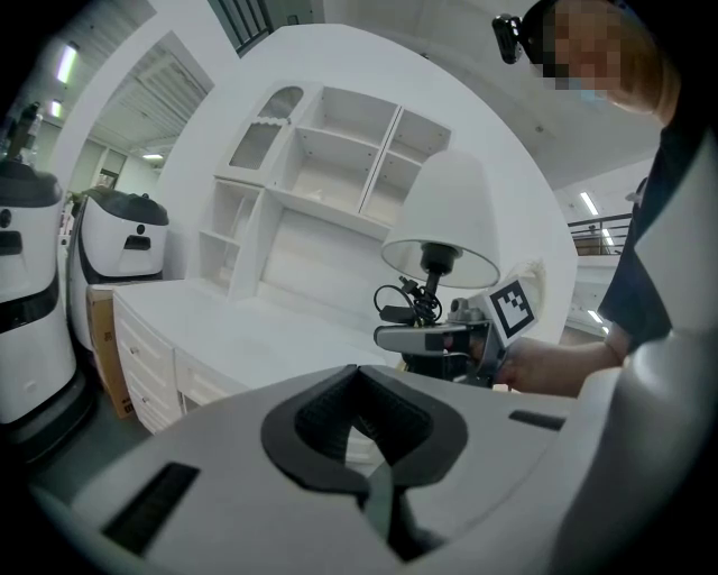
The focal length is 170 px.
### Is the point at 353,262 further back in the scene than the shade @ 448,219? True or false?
true

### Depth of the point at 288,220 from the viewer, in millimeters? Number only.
839

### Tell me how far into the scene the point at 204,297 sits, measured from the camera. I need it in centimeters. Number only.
56.1

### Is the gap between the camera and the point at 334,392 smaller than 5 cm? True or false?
false

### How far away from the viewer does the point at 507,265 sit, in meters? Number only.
0.940

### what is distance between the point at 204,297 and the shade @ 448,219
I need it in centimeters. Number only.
84.8

